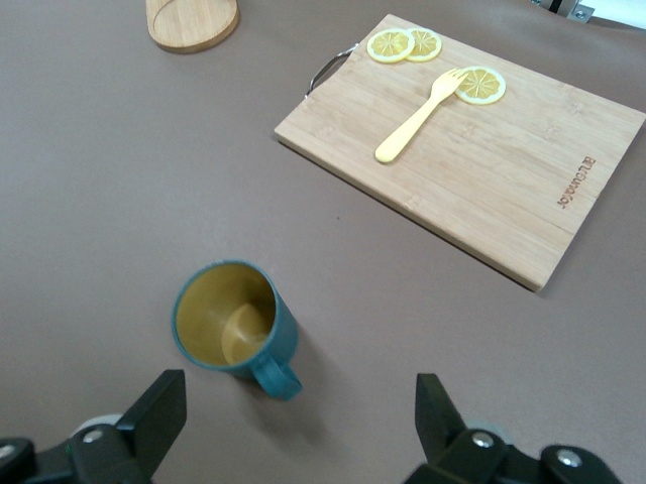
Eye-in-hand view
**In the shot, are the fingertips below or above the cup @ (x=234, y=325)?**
The fingertips appear below the cup @ (x=234, y=325) in the shot.

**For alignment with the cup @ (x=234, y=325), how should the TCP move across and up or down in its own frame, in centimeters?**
You'd move 7.8 centimeters to the left and 3.3 centimeters down.

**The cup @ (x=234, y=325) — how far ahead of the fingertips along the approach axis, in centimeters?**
The cup @ (x=234, y=325) is 21.2 centimeters ahead.

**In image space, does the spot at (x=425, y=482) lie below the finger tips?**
Yes.

